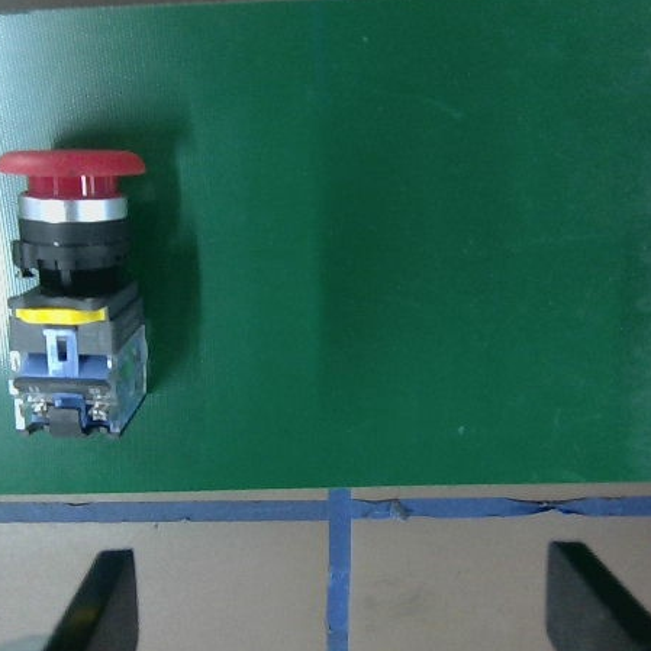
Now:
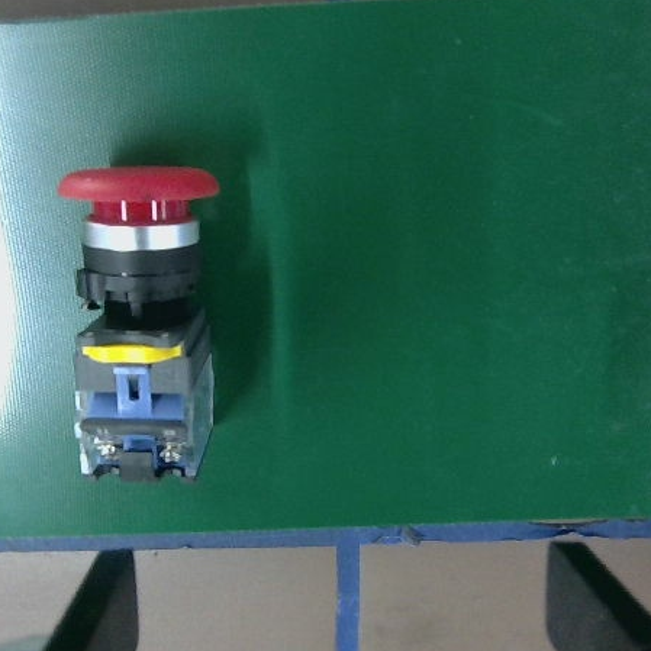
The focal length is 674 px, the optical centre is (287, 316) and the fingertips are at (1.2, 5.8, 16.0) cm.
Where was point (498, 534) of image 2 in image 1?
[481, 510]
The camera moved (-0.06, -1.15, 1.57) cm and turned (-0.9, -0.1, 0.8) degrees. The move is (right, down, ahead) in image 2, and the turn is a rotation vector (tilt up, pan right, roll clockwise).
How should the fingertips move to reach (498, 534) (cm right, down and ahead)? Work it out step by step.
Same point in image 1: (481, 510)
Lens distortion: small
Without the rotation = (481, 510) rotated by (0.9, 0.1, -0.8) degrees = (484, 496)
Disparity in y = 496 - 534 = -38 px
Pixels from centre = 496 - 316 = 180 px
Depth = (focal length * move down - pixels from centre * move ahead) / disparity = (674 * (-1.15) - 180 * 1.57) / (-38) = (-775.1 - 282.6) / (-38) = -1057.7 / (-38) = 27.8 cm
Right of the camera = (x - centre x) * depth / focal length = (498 - 287) * 27.8 / 674 = 8.7 cm
Down from the camera = (y - centre y) * depth / focal length = (534 - 316) * 27.8 / 674 = 9.0 cm
From the fingertips = (right, down, depth) - fingertips = (8.7, 9.0, 27.8) - (1.2, 5.8, 16.0) = (7.5, 3.2, 11.8) cm
Between the fingers? no
